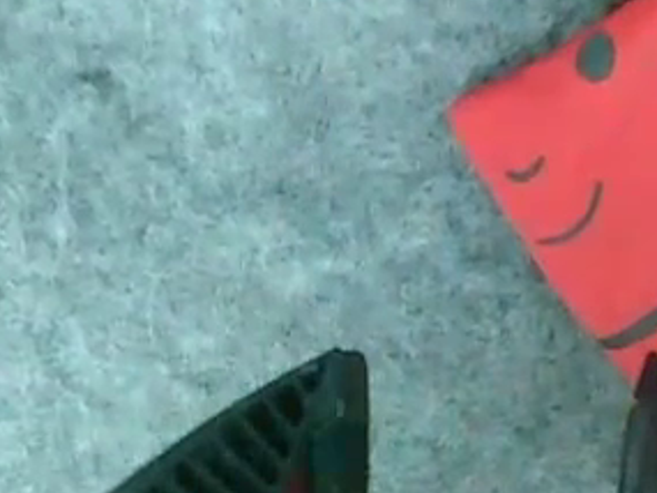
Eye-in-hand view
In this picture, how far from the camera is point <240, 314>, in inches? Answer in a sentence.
The range from the camera to point <240, 314> is 9.4 in.
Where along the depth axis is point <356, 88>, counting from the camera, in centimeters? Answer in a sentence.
Point <356, 88> lies at roughly 21.4 cm from the camera.
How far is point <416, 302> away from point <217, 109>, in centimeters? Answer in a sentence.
The real-world distance between point <416, 302> and point <217, 109> is approximately 6.1 cm.
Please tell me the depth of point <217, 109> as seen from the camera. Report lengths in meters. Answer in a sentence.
The estimated depth of point <217, 109> from the camera is 0.219 m.
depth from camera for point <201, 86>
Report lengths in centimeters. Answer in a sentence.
Point <201, 86> appears at a camera distance of 21.7 cm.
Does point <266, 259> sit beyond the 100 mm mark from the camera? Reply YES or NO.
YES
